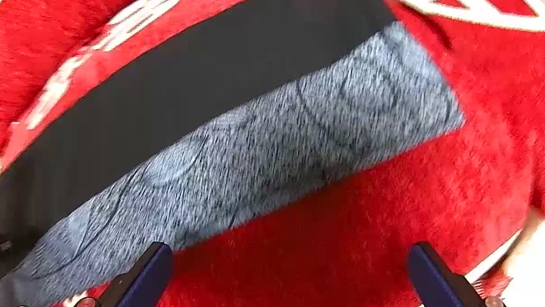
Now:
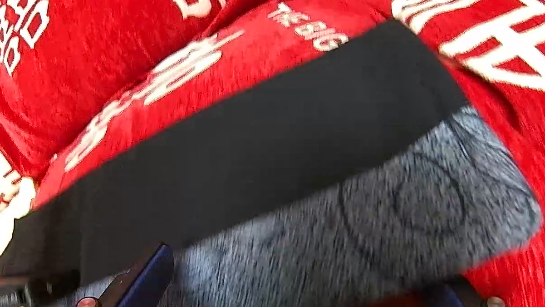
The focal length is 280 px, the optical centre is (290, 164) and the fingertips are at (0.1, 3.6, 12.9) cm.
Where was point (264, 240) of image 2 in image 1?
[239, 125]
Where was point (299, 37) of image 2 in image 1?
out of view
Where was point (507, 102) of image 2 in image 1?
[440, 30]
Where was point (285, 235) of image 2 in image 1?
[257, 119]
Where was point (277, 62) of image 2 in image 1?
[233, 0]
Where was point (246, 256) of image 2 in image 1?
[226, 140]
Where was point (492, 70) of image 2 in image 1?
[428, 4]
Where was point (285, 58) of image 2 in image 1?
out of view
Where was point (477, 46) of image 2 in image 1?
out of view
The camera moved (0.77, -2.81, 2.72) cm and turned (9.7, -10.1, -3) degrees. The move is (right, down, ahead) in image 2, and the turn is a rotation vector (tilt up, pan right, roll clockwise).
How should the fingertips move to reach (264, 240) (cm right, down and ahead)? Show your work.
Same point in image 1: (239, 125)
Lens distortion: small
Without the rotation = (239, 125) rotated by (-9.7, 10.1, 3) degrees = (290, 172)
Disparity in y = 172 − 240 = -68 px
Pixels from centre = 172 − 164 = 8 px
Depth = (focal length × move down − pixels from centre × move ahead) ÷ disparity = (280 × (-2.81) − 8 × 2.72) ÷ (-68) = (-786.8 − 21.76) ÷ (-68) = -808.56 ÷ (-68) = 11.9 cm
Right of the camera = (x − centre x) × depth ÷ focal length = (264 − 290) × 11.9 ÷ 280 = -1.1 cm
Down from the camera = (y − centre y) × depth ÷ focal length = (240 − 164) × 11.9 ÷ 280 = 3.2 cm
From the fingertips = (right, down, depth) − fingertips = (-1.1, 3.2, 11.9) − (0.1, 3.6, 12.9) = (-1.2, -0.4, -1.0) cm
Would closing now pinch that exact spot? yes
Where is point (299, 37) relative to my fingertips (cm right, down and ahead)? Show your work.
Same point in image 1: out of view, so can't triangulate
Depth by eye ≈ 27.3 cm
Right of the camera ≈ 1.0 cm
Down from the camera ≈ -13.3 cm
From the fingertips = (right, down, depth) − fingertips = (1.0, -13.3, 27.3) − (0.1, 3.6, 12.9) = (0.9, -16.9, 14.4) cm
Would closing now pinch that exact spot? no
